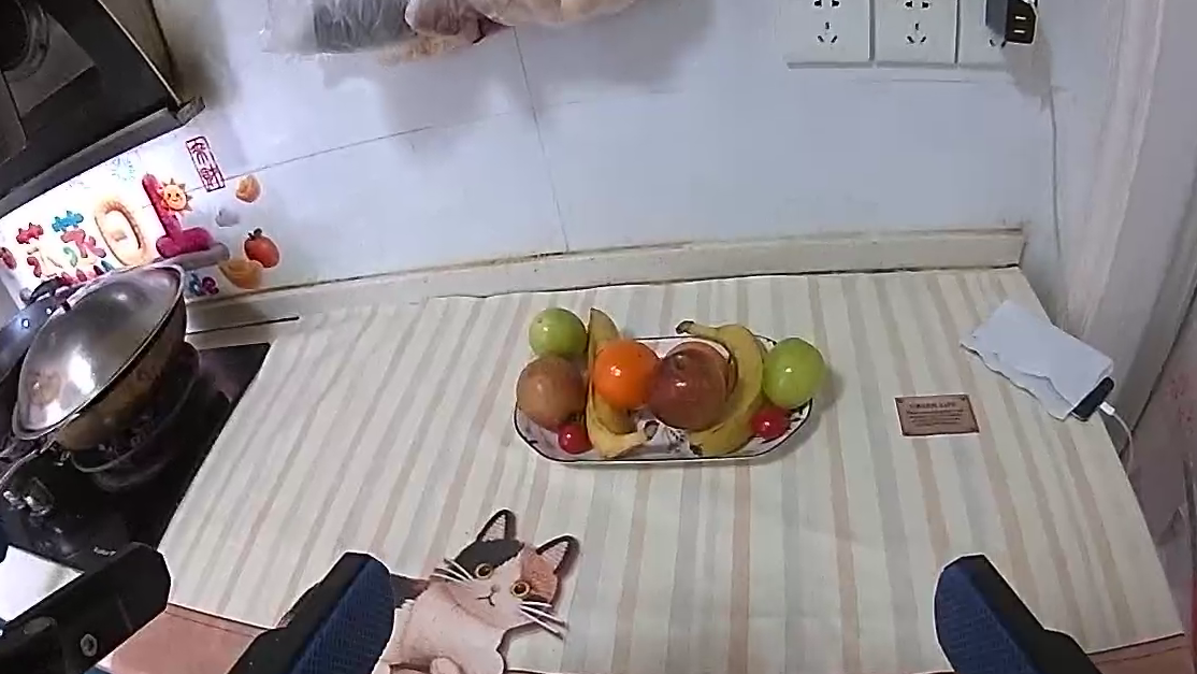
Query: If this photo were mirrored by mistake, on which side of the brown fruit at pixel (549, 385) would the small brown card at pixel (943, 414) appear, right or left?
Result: Left
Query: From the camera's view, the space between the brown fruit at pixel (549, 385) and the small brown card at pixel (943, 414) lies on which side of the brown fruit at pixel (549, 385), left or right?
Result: Right
